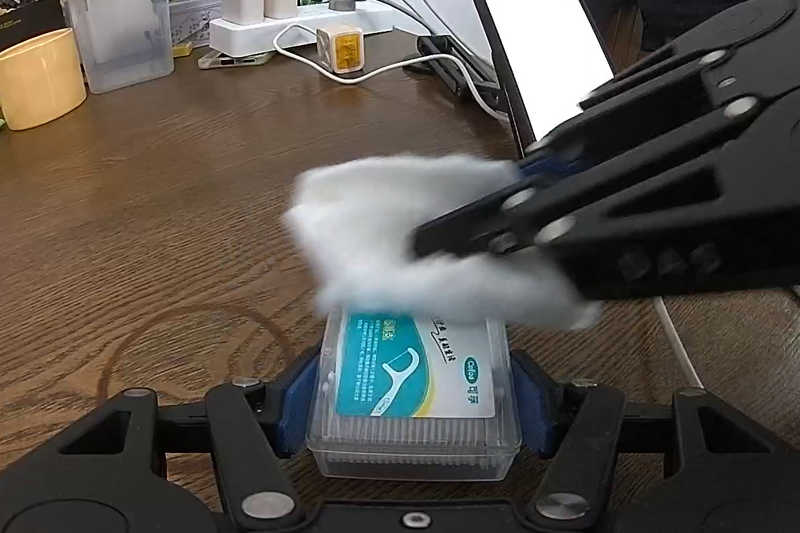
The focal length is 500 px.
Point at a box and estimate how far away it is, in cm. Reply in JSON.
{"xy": [416, 398], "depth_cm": 11.2}
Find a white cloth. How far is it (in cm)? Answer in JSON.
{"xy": [352, 219], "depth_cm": 14.4}
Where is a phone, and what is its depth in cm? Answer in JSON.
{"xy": [550, 58], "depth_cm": 25.6}
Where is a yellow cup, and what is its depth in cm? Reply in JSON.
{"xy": [38, 73], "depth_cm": 33.5}
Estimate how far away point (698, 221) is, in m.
0.07
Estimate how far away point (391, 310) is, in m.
0.13
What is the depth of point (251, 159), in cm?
28.8
